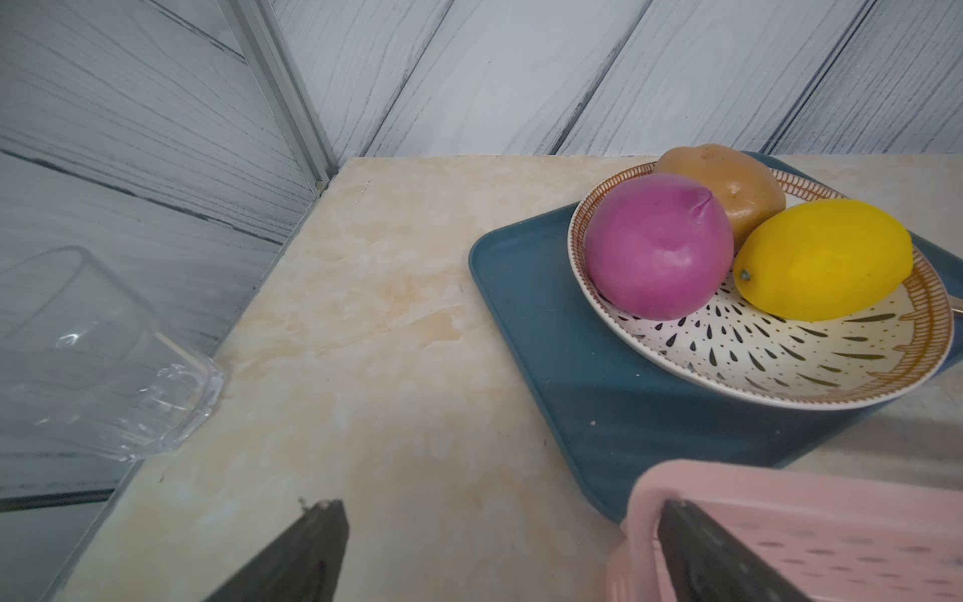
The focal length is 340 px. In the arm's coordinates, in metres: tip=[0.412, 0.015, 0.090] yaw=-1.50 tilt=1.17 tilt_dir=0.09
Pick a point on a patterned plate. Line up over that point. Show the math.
Patterned plate: pixel (847, 362)
Going straight down, the gripper lands at: (495, 543)
Error right in the picture ≈ 0.193 m
Error up in the picture ≈ 0.074 m
Picture right, in the arm's axes = (cos(yaw), sin(yaw)) = (cos(-1.50), sin(-1.50)) = (0.071, -0.997)
Picture up, in the arm's axes = (-sin(yaw), cos(yaw)) = (0.997, 0.071)
Move = error right · picture right + error up · picture up = 0.193 · (0.071, -0.997) + 0.074 · (0.997, 0.071) = (0.087, -0.187) m
Target = tip + move = (0.412, 0.015) + (0.087, -0.187) = (0.499, -0.172) m
Distance to move = √(0.087² + (-0.187)²) = 0.206 m
Lined up before moving (within 0.02 m)? 0.206 ≥ 0.02, so no
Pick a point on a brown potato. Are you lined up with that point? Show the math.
Brown potato: pixel (740, 180)
Going straight down, the gripper lands at: (495, 543)
Error right in the picture ≈ 0.154 m
Error up in the picture ≈ 0.168 m
Picture right, in the arm's axes = (cos(yaw), sin(yaw)) = (cos(-1.50), sin(-1.50)) = (0.071, -0.997)
Picture up, in the arm's axes = (-sin(yaw), cos(yaw)) = (0.997, 0.071)
Move = error right · picture right + error up · picture up = 0.154 · (0.071, -0.997) + 0.168 · (0.997, 0.071) = (0.178, -0.142) m
Target = tip + move = (0.412, 0.015) + (0.178, -0.142) = (0.590, -0.127) m
Distance to move = √(0.178² + (-0.142)²) = 0.228 m
Lined up (within 0.02 m)? 0.228 ≥ 0.02, so no
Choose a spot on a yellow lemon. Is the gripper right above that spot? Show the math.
Yellow lemon: pixel (824, 260)
Going straight down, the gripper lands at: (495, 543)
Error right in the picture ≈ 0.172 m
Error up in the picture ≈ 0.107 m
Picture right, in the arm's axes = (cos(yaw), sin(yaw)) = (cos(-1.50), sin(-1.50)) = (0.071, -0.997)
Picture up, in the arm's axes = (-sin(yaw), cos(yaw)) = (0.997, 0.071)
Move = error right · picture right + error up · picture up = 0.172 · (0.071, -0.997) + 0.107 · (0.997, 0.071) = (0.119, -0.164) m
Target = tip + move = (0.412, 0.015) + (0.119, -0.164) = (0.531, -0.149) m
Distance to move = √(0.119² + (-0.164)²) = 0.203 m
Lined up (within 0.02 m)? 0.203 ≥ 0.02, so no
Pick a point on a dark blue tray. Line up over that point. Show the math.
Dark blue tray: pixel (627, 417)
Going straight down, the gripper lands at: (495, 543)
Error right in the picture ≈ 0.073 m
Error up in the picture ≈ 0.054 m
Picture right, in the arm's axes = (cos(yaw), sin(yaw)) = (cos(-1.50), sin(-1.50)) = (0.071, -0.997)
Picture up, in the arm's axes = (-sin(yaw), cos(yaw)) = (0.997, 0.071)
Move = error right · picture right + error up · picture up = 0.073 · (0.071, -0.997) + 0.054 · (0.997, 0.071) = (0.059, -0.069) m
Target = tip + move = (0.412, 0.015) + (0.059, -0.069) = (0.471, -0.054) m
Distance to move = √(0.059² + (-0.069)²) = 0.091 m
Lined up before moving (within 0.02 m)? 0.091 ≥ 0.02, so no
